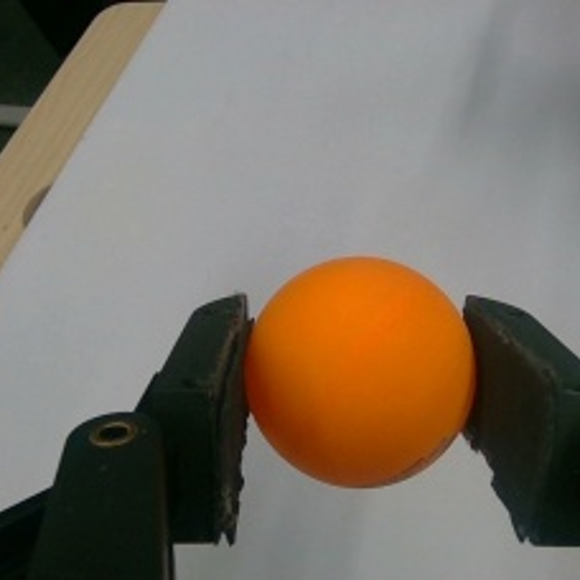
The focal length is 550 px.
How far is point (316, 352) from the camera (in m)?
0.082
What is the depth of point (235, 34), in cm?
43.9
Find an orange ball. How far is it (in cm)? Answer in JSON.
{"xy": [357, 362], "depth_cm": 8.0}
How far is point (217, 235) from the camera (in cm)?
34.1
